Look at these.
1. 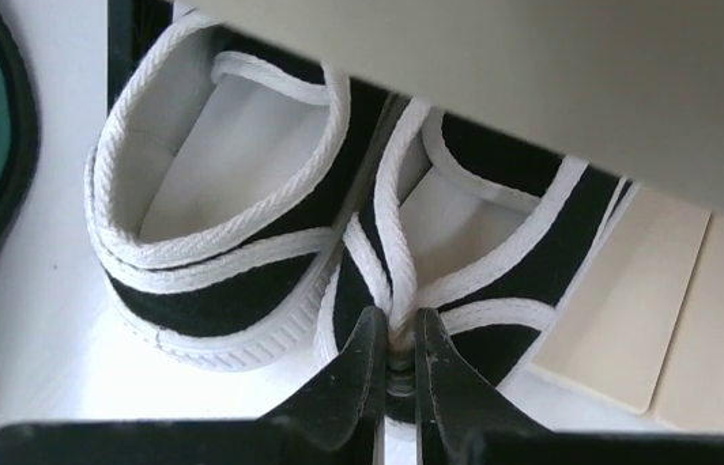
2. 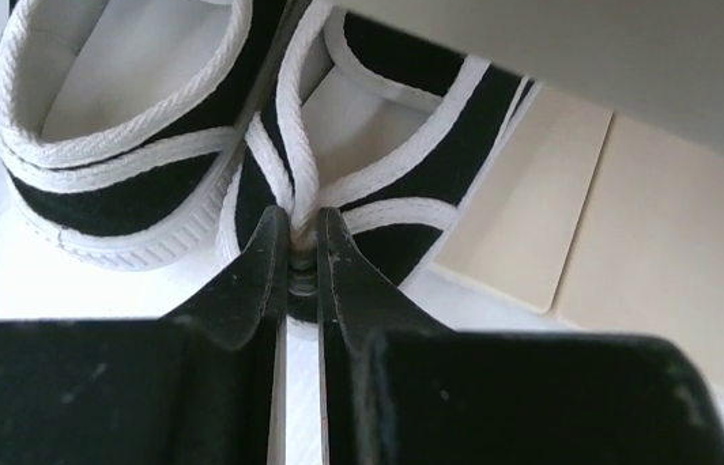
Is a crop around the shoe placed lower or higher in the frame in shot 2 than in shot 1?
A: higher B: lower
A
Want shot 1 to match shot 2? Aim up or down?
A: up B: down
B
